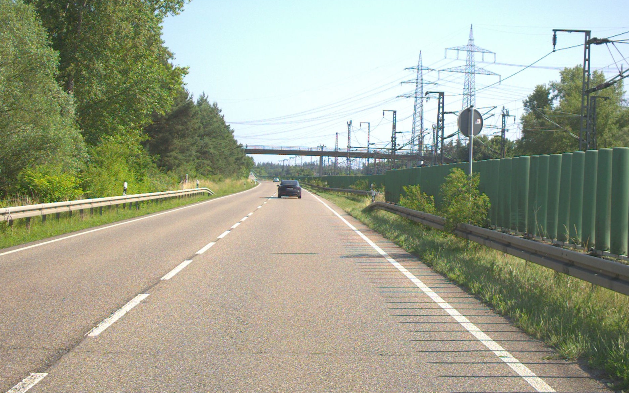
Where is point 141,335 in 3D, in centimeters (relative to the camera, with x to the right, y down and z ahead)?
(-165, 132, 1095)

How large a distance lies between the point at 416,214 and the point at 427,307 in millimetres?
20224

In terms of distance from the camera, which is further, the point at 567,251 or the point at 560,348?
the point at 567,251

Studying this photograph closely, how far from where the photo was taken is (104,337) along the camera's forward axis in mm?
10820

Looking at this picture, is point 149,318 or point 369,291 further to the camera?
point 369,291

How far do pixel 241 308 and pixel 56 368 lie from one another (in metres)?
4.51

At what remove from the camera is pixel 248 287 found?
16.0 m

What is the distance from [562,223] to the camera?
632 inches

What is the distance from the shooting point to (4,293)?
14.9 metres

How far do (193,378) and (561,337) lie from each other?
3829 mm

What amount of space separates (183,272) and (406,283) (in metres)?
3.72

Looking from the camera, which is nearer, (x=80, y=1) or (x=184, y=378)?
(x=184, y=378)

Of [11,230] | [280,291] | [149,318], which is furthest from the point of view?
[11,230]

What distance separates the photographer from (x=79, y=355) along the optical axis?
9847 millimetres

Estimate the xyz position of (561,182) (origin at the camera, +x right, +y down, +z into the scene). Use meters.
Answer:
(3.47, -0.19, 16.12)

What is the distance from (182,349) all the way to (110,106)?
58.3 m

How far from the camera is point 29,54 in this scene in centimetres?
4853

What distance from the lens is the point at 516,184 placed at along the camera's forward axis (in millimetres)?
19450

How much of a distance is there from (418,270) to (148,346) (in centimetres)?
948

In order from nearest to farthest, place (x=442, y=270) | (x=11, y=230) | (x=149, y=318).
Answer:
1. (x=149, y=318)
2. (x=442, y=270)
3. (x=11, y=230)

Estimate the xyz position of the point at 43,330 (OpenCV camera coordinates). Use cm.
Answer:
(-267, 131, 1131)

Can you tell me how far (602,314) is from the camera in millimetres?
11917

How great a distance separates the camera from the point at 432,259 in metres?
21.5
